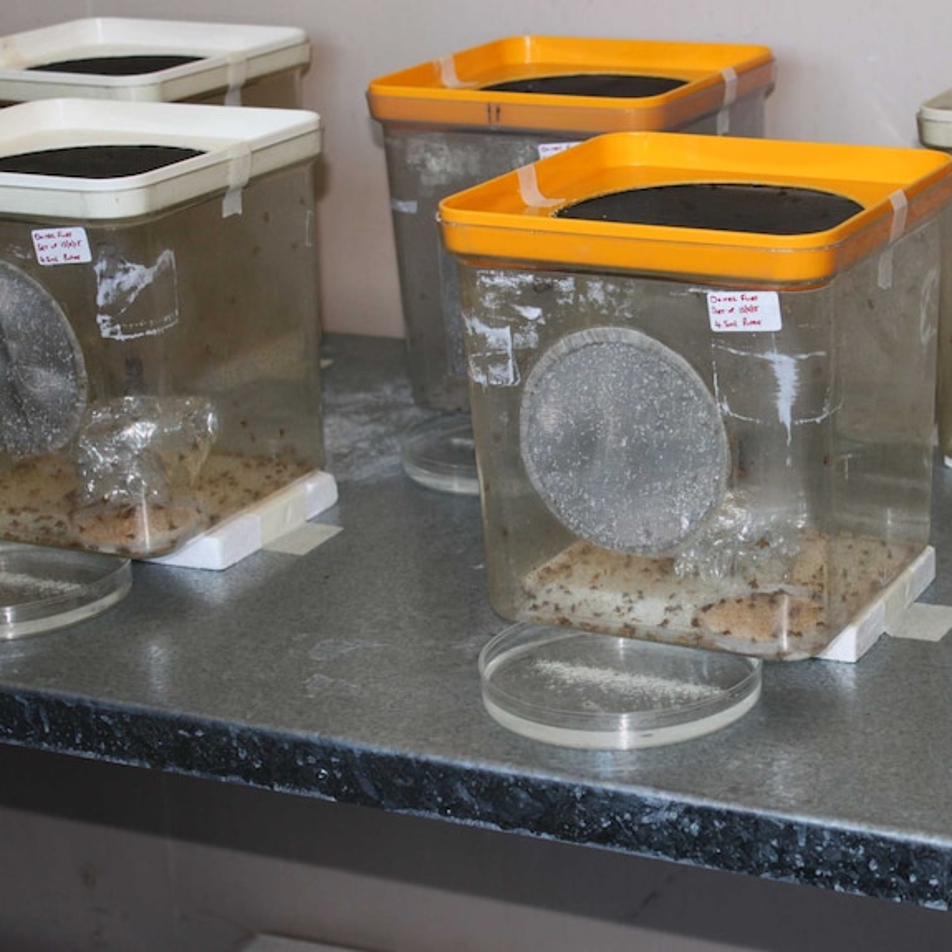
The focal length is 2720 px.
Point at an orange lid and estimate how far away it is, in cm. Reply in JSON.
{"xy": [694, 252], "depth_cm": 132.4}
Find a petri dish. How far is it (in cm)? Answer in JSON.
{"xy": [610, 689], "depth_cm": 142.8}
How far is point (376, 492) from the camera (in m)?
1.722
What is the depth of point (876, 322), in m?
1.434
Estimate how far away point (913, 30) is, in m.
1.822
